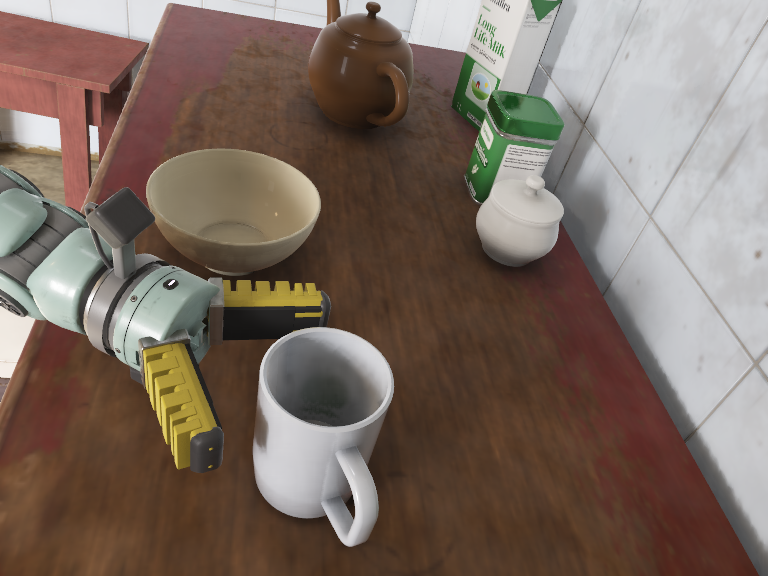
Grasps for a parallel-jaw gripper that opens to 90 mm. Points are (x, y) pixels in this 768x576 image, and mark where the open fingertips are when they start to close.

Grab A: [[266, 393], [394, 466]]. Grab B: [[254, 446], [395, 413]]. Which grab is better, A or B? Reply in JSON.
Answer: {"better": "B", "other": "finger_hits_object"}

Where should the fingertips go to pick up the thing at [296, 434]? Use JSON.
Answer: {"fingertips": [[242, 416], [391, 440]]}

